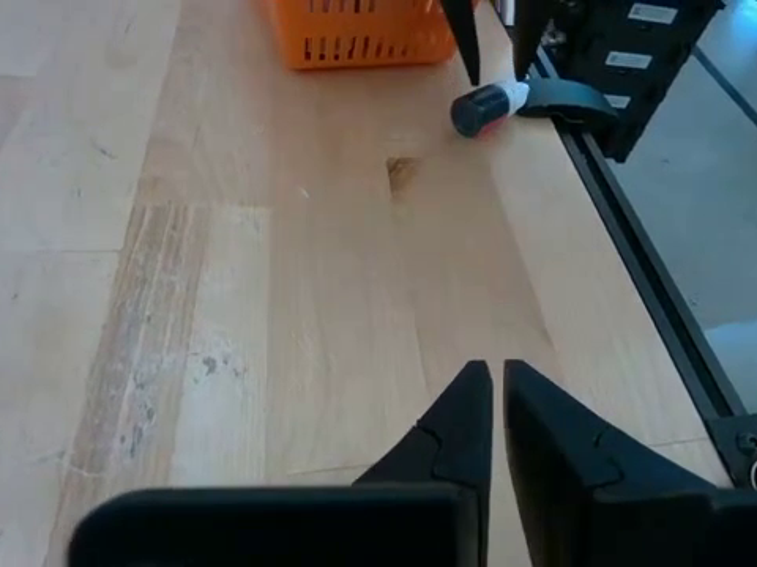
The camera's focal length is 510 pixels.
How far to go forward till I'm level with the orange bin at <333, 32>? around 16.9 cm
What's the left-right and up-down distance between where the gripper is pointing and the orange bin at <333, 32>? left 6.3 cm, up 8.8 cm
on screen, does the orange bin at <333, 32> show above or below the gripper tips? above
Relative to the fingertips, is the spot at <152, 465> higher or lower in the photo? lower
